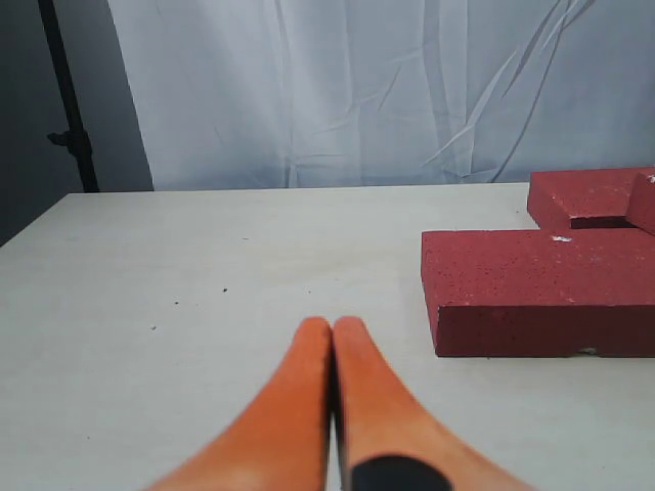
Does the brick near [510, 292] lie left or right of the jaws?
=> right
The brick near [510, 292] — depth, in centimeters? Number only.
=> 38.3
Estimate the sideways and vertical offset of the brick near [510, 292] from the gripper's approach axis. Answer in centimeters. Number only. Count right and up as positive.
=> (13.8, -11.2)
